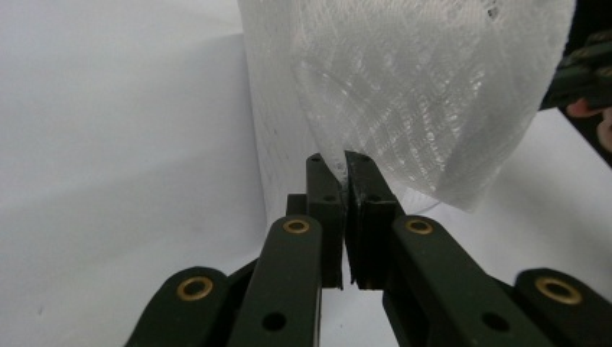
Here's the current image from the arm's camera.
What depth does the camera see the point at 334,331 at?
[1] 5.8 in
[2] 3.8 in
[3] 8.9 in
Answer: 1
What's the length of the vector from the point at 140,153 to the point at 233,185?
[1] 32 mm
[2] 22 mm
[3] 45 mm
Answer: 3
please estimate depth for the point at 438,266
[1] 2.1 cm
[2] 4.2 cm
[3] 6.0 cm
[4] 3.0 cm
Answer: 3
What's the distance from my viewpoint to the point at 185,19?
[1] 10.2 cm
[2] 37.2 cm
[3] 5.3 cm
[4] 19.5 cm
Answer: 4
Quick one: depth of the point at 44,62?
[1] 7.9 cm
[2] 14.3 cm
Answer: 2
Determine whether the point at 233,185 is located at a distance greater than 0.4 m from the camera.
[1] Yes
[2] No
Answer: 2
